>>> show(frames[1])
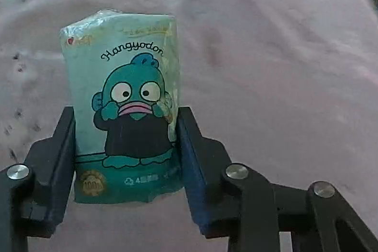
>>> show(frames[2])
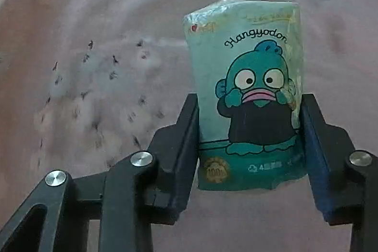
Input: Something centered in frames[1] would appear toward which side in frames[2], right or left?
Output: Right.
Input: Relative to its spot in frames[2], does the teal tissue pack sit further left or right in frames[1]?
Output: Left.
